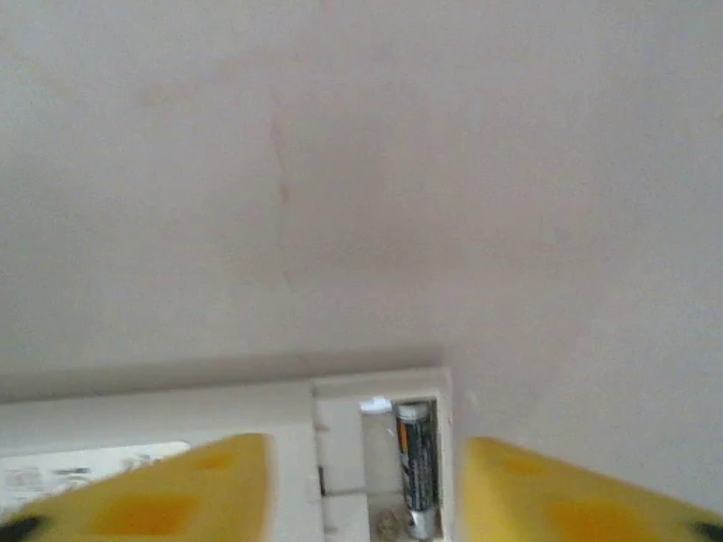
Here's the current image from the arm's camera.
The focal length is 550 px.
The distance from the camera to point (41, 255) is 5.9 in.
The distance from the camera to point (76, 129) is 5.7 in.
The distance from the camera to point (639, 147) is 6.0 in.
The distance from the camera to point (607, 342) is 6.4 in.
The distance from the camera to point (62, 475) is 5.7 in.
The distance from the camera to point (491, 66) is 5.8 in.
